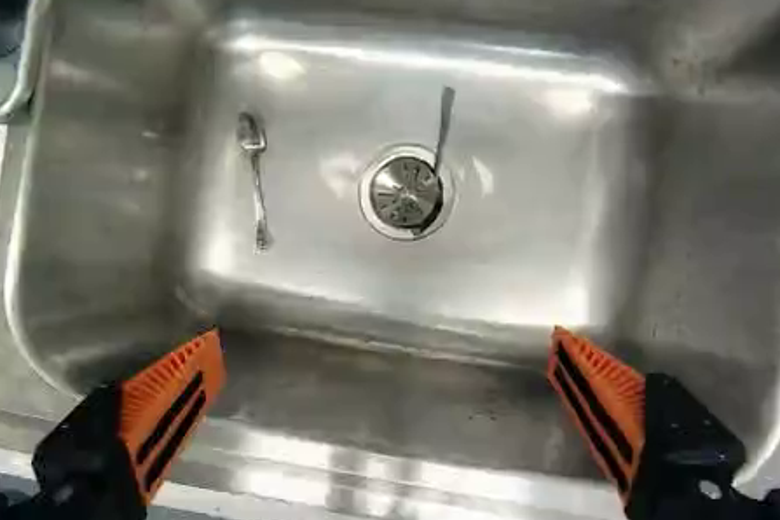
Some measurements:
true width of the drain at (403, 196) = 9 centimeters
